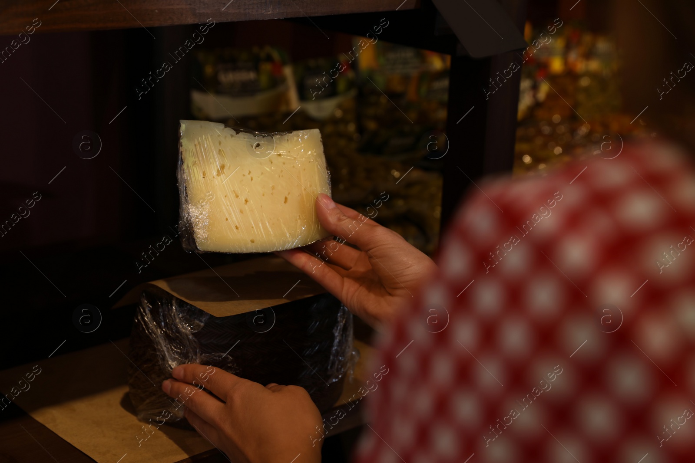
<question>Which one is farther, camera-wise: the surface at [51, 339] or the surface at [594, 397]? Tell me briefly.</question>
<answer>My answer is the surface at [51, 339].</answer>
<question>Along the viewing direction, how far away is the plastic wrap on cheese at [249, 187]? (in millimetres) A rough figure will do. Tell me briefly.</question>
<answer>The camera is 817 millimetres from the plastic wrap on cheese at [249, 187].</answer>
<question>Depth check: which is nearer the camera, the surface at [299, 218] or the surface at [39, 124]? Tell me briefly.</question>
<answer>I'd say the surface at [299, 218].</answer>
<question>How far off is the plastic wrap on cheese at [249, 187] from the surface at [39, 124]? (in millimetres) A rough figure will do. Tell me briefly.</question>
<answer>Around 456 millimetres.</answer>
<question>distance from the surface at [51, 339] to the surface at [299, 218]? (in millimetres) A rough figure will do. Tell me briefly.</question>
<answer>Close to 289 millimetres.</answer>
